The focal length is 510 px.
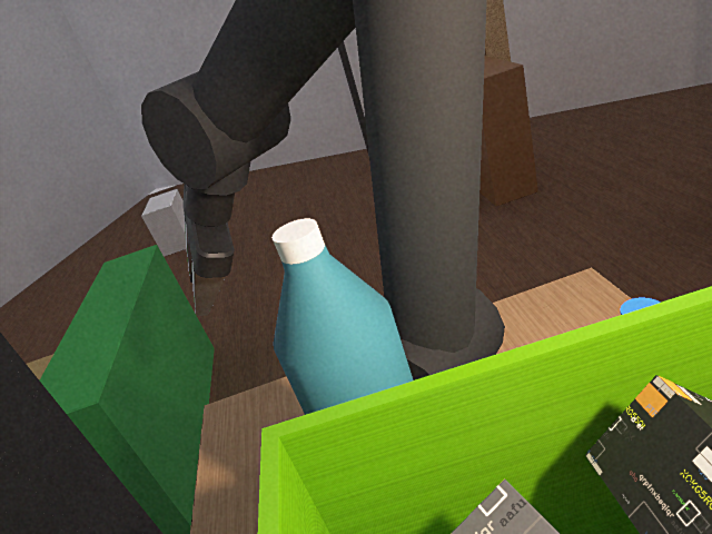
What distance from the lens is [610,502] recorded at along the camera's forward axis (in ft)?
1.252

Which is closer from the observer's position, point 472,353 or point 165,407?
point 472,353

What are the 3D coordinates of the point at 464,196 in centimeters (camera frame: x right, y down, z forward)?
(7.8, -5.1, 37.0)

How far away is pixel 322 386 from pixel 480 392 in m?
0.102

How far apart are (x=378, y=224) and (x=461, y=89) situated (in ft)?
0.412

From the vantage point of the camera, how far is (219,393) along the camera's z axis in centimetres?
196.6

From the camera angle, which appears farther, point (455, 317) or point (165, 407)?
point (165, 407)

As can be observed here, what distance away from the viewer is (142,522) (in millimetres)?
770

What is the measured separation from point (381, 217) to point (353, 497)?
201mm

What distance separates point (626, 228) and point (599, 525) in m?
1.993

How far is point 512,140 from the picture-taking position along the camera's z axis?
2448mm

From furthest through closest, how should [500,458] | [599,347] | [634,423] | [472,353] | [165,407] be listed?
[165,407]
[472,353]
[500,458]
[599,347]
[634,423]

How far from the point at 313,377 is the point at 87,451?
0.524 m

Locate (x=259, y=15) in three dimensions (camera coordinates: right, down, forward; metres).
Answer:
(-0.069, -0.180, 0.367)

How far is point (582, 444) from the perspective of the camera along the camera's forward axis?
34.6 centimetres

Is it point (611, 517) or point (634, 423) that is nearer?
point (634, 423)

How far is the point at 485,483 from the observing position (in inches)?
13.87

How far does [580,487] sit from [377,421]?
0.563 feet

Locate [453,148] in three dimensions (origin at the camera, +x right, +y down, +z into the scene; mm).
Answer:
(65, -79, 340)

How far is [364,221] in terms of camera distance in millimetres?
2891

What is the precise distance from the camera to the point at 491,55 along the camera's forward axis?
8.681 feet

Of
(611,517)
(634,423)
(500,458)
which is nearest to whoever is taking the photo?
(634,423)

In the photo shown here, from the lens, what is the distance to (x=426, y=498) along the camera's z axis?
0.352 meters
